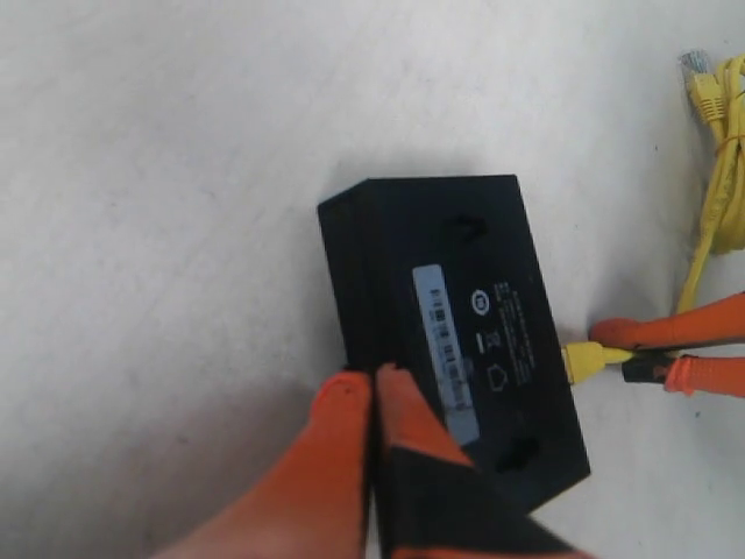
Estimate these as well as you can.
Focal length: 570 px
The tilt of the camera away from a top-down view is 40 degrees.
